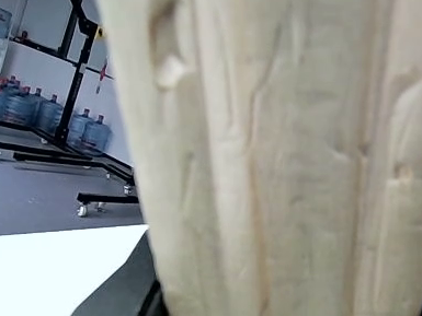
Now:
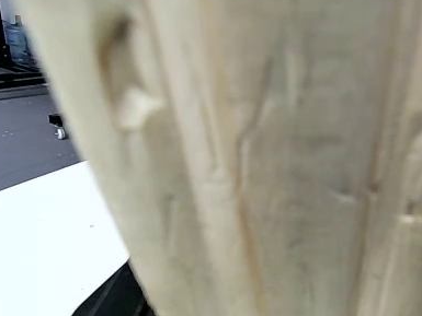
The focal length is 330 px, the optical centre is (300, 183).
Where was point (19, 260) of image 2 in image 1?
[38, 296]
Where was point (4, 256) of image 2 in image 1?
[27, 289]
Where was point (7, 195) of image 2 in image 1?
[44, 239]
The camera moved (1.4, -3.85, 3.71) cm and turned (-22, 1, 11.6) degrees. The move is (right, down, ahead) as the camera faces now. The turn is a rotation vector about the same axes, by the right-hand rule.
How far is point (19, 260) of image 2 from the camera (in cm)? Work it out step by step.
Same point in image 1: (38, 296)
Lens distortion: small
With the camera's turn undone = (38, 296) rotated by (22, -1, -11.6) degrees = (64, 213)
Disparity in y = 213 - 260 = -47 px
Pixels from centre = 213 - 183 = 30 px
Depth = (focal length * move down - pixels from centre * move ahead) / disparity = (330 * (-3.85) - 30 * 3.71) / (-47) = (-1270.5 - 111.3) / (-47) = -1381.8 / (-47) = 29.4 cm
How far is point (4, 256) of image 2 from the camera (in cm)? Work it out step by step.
Same point in image 1: (27, 289)
Lens distortion: small
With the camera's turn undone = (27, 289) rotated by (22, -1, -11.6) degrees = (51, 210)
Disparity in x = 51 - 4 = 47 px
Pixels from centre = 51 - 300 = -249 px
Depth = (focal length * move right - pixels from centre * move ahead) / disparity = (330 * 1.4 - (-249) * 3.71) / 47 = (462 - (-923.79)) / 47 = 1385.79 / 47 = 29.5 cm
